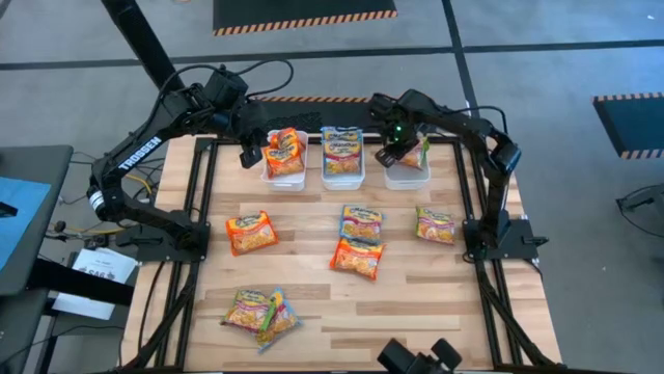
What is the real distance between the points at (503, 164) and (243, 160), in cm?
57.1
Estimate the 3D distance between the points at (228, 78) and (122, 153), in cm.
24.6
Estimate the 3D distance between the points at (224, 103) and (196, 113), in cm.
6.6
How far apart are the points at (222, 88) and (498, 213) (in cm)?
73.0
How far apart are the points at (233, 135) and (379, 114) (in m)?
0.387
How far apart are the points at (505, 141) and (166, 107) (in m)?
0.717
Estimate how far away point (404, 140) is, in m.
0.911
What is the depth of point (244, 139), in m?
0.768
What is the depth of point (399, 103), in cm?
79.6
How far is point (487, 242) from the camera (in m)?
0.937
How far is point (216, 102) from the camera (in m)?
0.666
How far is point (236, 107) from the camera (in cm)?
79.2
